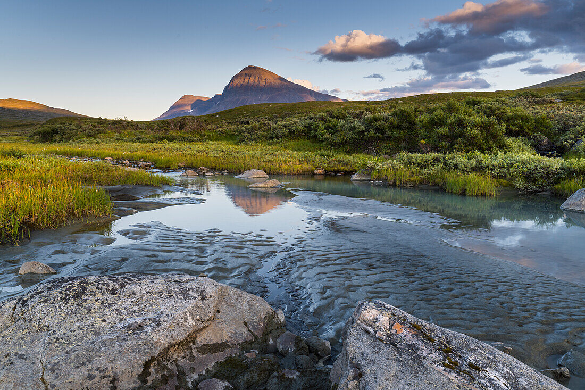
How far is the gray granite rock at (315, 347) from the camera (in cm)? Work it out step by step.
Opposite edges: (305, 343), (330, 343)
True span ≈ 25.7 cm
Span in pixels = 330 - 305 = 25 px
Focal length ≈ 330 px
Depth = focal length · true span / span in pixels = 330 · 25.7 / 25 = 339.2 cm
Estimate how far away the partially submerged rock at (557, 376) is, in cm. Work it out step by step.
Opposite edges: (541, 370), (567, 384)
True span ≈ 27.9 cm
Span in pixels = √((567 - 541)² + (384 - 370)²) = 30 px
Depth = focal length · true span / span in pixels = 330 · 27.9 / 30 = 306.9 cm
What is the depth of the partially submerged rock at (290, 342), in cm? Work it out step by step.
Opposite edges: (276, 346), (307, 346)
True span ≈ 32.0 cm
Span in pixels = 307 - 276 = 31 px
Depth = focal length · true span / span in pixels = 330 · 32.0 / 31 = 340.6 cm
